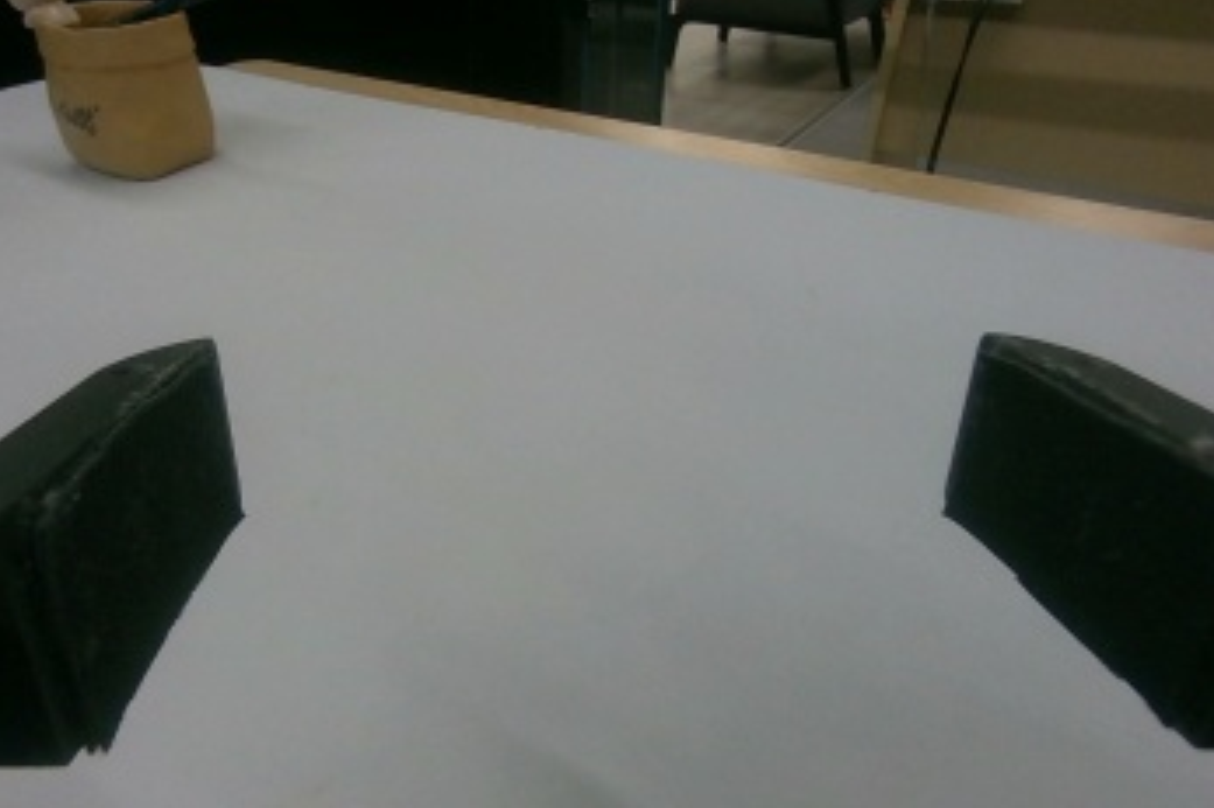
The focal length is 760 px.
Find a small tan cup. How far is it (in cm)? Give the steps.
Location: (127, 99)
Endpoints: (51, 104), (198, 73)
Apparent span = sqrt((198 - 51)^2 + (104 - 73)^2) = 150 px
Physical span ≈ 7.8 cm
Depth = focal length * physical span / apparent span = 760 * 7.8 / 150 = 39.5 cm
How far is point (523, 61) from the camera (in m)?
1.521
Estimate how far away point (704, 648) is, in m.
0.168
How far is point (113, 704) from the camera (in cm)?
6.7
